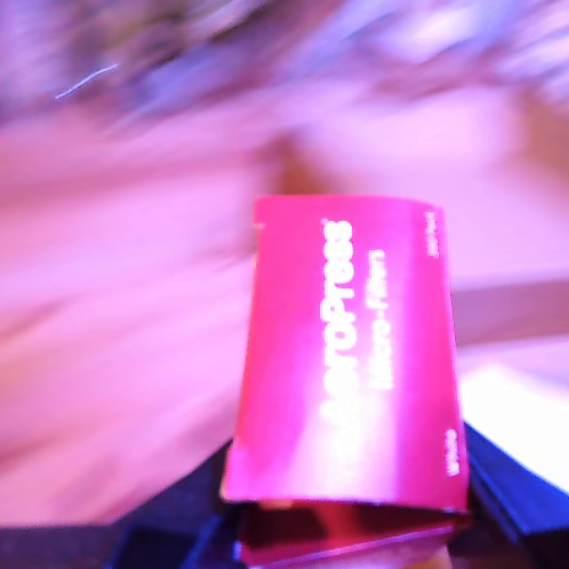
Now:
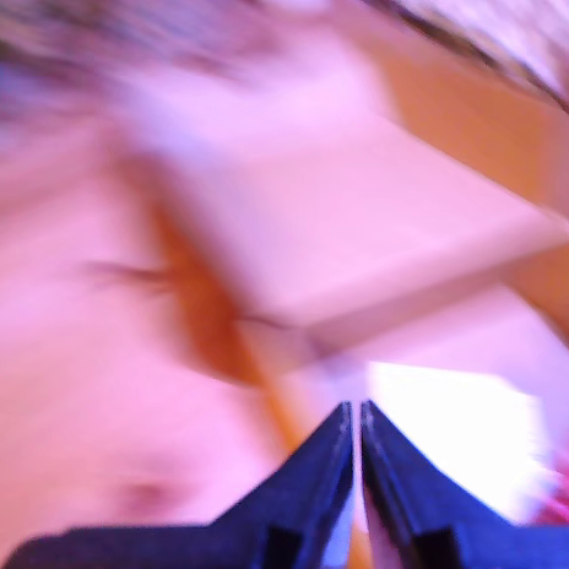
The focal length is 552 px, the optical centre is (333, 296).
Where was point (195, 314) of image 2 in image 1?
hidden
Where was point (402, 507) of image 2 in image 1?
on the gripper
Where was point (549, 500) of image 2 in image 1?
out of view
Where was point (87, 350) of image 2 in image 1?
[201, 307]
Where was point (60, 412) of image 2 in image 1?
[172, 351]
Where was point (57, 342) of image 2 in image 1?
[177, 296]
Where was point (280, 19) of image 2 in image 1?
[399, 81]
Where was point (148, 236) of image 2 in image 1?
hidden
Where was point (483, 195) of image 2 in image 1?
out of view
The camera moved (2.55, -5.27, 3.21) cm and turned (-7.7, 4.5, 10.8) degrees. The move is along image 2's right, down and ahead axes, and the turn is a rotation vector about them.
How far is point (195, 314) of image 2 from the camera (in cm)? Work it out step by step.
Same point in image 1: hidden, so can't triangulate
Estimated depth ≈ 33.9 cm
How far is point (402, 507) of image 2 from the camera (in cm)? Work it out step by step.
Same point in image 1: it moves with the camera, so can't triangulate
Estimated depth ≈ 8.1 cm
